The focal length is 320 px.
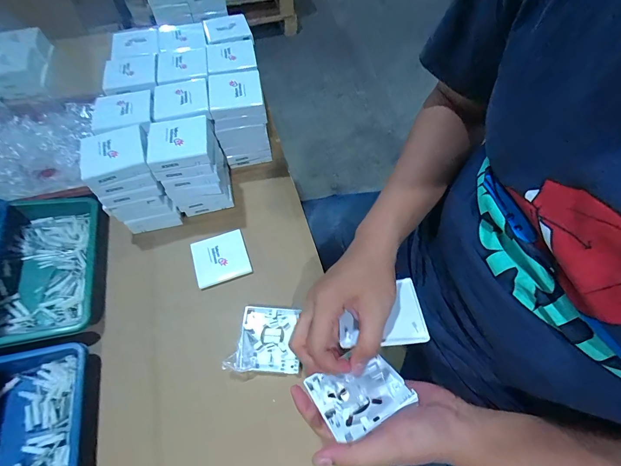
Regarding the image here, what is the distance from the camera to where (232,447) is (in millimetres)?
427

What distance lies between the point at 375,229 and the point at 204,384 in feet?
1.176

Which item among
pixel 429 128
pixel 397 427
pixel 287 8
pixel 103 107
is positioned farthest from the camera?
pixel 287 8

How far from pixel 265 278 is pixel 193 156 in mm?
239

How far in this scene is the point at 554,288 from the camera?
0.834 feet

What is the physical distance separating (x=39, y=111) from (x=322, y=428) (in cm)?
74.3

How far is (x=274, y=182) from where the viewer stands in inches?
23.82

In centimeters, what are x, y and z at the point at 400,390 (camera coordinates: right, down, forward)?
(9.1, 15.8, 31.7)

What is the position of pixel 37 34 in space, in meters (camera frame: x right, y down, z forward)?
(-0.596, -0.432, 0.688)

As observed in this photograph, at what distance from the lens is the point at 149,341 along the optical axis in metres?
0.487

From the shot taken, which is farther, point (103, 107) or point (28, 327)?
point (103, 107)

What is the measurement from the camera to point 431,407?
290 mm

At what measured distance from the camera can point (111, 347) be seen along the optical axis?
1.509 feet

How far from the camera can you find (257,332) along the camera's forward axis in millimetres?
458

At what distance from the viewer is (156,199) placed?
1.598 ft

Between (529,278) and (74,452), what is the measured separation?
0.536m

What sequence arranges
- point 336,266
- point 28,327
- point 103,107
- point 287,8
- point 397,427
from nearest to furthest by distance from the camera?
point 397,427 → point 336,266 → point 28,327 → point 103,107 → point 287,8

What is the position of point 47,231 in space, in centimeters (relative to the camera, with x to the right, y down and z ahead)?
(-42.6, -0.3, 51.0)

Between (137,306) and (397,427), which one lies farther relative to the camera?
(137,306)

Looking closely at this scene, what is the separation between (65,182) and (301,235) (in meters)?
0.438

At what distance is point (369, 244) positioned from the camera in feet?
1.102

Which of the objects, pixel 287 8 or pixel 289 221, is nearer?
pixel 289 221

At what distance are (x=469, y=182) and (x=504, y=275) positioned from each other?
0.121m
